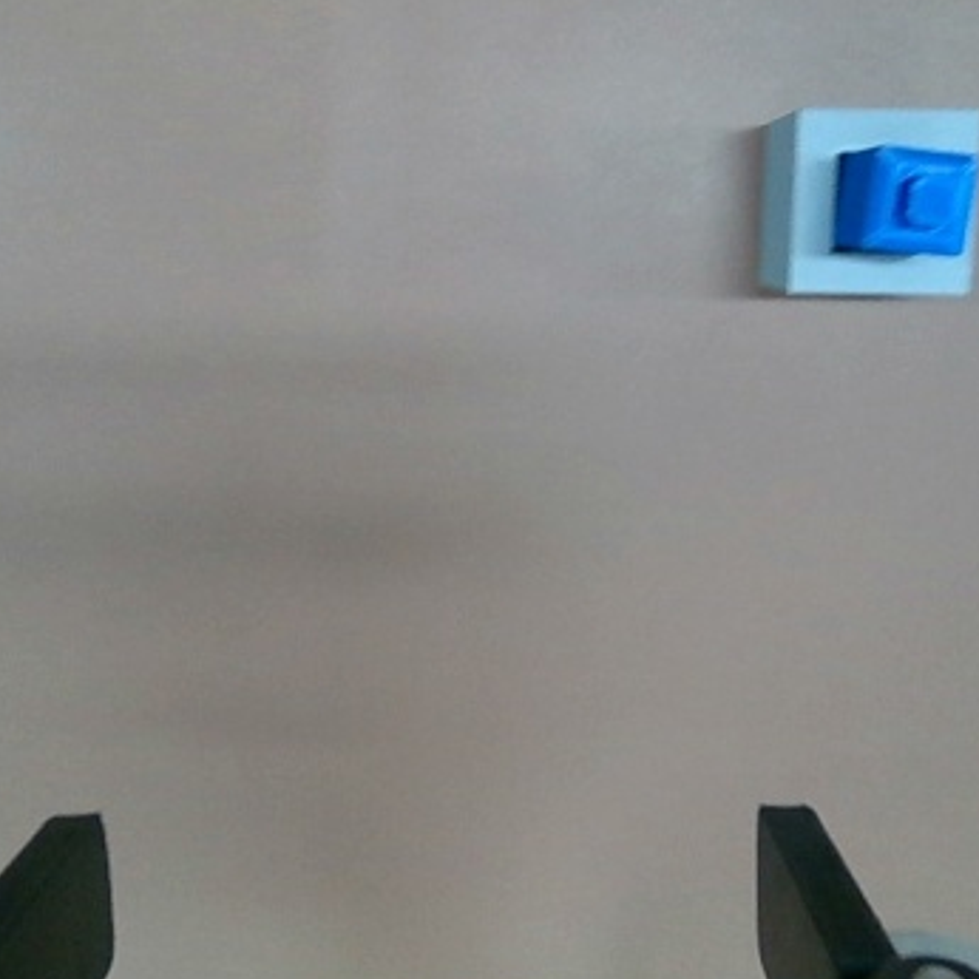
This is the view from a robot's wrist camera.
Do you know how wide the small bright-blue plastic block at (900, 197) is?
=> approx. 60 millimeters
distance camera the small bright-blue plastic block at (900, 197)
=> approx. 500 millimeters
